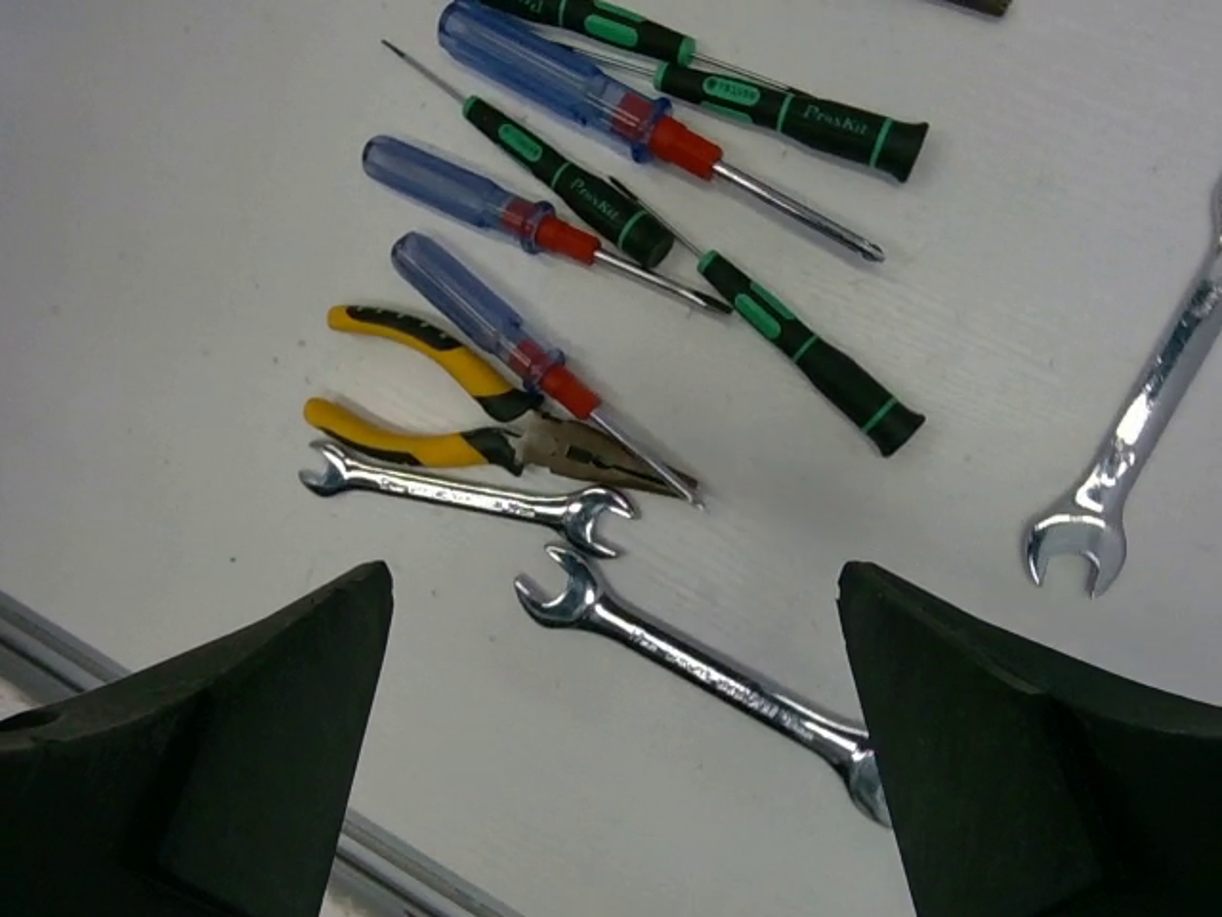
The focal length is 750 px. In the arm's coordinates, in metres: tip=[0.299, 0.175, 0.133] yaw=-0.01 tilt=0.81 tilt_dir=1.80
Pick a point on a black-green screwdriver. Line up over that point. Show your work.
Black-green screwdriver: at (608, 211)
Going straight down, the gripper lands at: (703, 503)
Error right in the image ≈ -0.033 m
Error up in the image ≈ 0.107 m
Image right, in the arm's axes = (cos(yaw), sin(yaw)) = (cos(-0.01), sin(-0.01)) = (1.000, -0.010)
Image up, in the arm's axes = (-sin(yaw), cos(yaw)) = (0.010, 1.000)
Move = error right × image right + error up × image up = -0.033 × (1.000, -0.010) + 0.107 × (0.010, 1.000) = (-0.032, 0.107) m
Goal = tip + move = (0.299, 0.175) + (-0.032, 0.107) = (0.267, 0.282) m
Distance to move = √((-0.032)² + 0.107²) = 0.112 m
Lined up before the move (within 0.02 m)? 0.112 ≥ 0.02, so no
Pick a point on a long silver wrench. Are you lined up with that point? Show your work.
Long silver wrench: at (569, 514)
Going straight down, the gripper lands at: (703, 503)
Error right in the image ≈ -0.053 m
Error up in the image ≈ -0.007 m
Image right, in the arm's axes = (cos(yaw), sin(yaw)) = (cos(-0.01), sin(-0.01)) = (1.000, -0.010)
Image up, in the arm's axes = (-sin(yaw), cos(yaw)) = (0.010, 1.000)
Move = error right × image right + error up × image up = -0.053 × (1.000, -0.010) + (-0.007) × (0.010, 1.000) = (-0.053, -0.006) m
Goal = tip + move = (0.299, 0.175) + (-0.053, -0.006) = (0.246, 0.169) m
Distance to move = √((-0.053)² + (-0.006)²) = 0.053 m
Lined up (within 0.02 m)? 0.053 ≥ 0.02, so no
